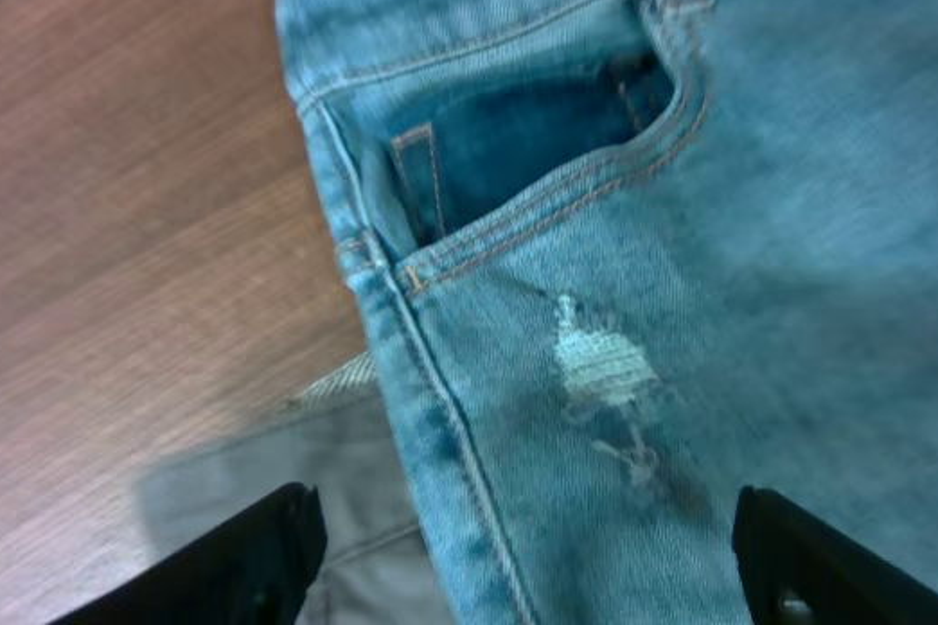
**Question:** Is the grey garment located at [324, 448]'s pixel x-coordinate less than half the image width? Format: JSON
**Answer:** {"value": "yes"}

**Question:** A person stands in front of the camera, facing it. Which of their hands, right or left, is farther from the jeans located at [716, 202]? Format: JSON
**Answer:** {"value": "right"}

